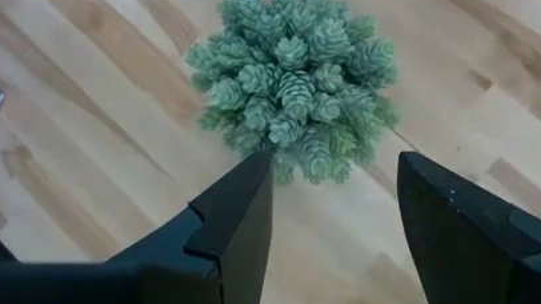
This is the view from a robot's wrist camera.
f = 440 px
Determine if the end effector, advanced 40 centimetres along its pointing direction, would still be short of the spiky green plant seen at [296, 84].
(A) No
(B) Yes
-> A
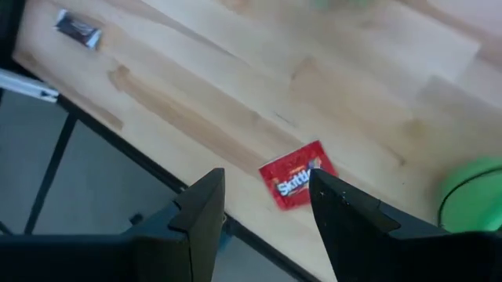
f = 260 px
Determine if the end effector, advanced 8 centimetres along its pointing direction, would still be short of the red candy seen at [296, 184].
(A) No
(B) Yes
-> B
